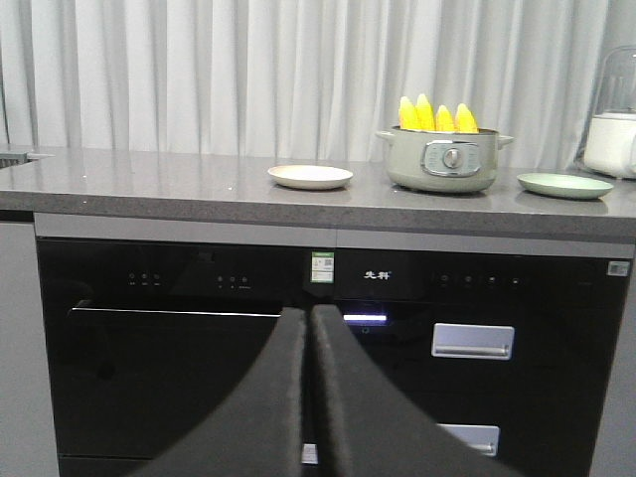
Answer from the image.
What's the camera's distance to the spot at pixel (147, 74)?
Around 150.2 centimetres

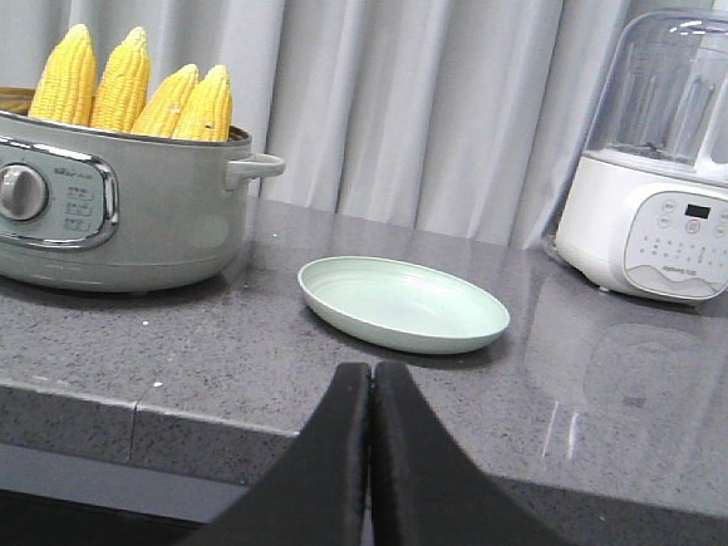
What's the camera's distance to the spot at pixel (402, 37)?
Around 91.4 centimetres

